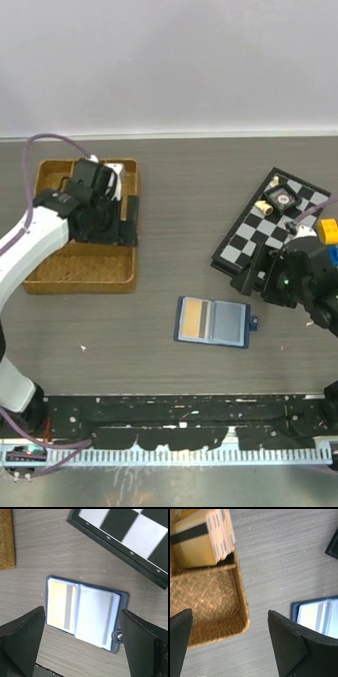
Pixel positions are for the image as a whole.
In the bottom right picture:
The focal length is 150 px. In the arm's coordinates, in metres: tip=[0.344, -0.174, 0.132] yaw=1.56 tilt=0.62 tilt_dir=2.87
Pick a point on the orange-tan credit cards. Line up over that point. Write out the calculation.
Orange-tan credit cards: at (201, 540)
Spot straight below the gripper: (218, 586)
Error right in the image ≈ -0.024 m
Error up in the image ≈ 0.070 m
Image right, in the arm's axes = (cos(yaw), sin(yaw)) = (cos(1.56), sin(1.56)) = (0.011, 1.000)
Image up, in the arm's axes = (-sin(yaw), cos(yaw)) = (-1.000, 0.011)
Move = error right × image right + error up × image up = -0.024 × (0.011, 1.000) + 0.070 × (-1.000, 0.011) = (-0.070, -0.023) m
Goal = tip + move = (0.344, -0.174) + (-0.070, -0.023) = (0.274, -0.197) m
Length of the move = √((-0.070)² + (-0.023)²) = 0.074 m
Lined up to begin with (within 0.02 m)? 0.074 ≥ 0.02, so no
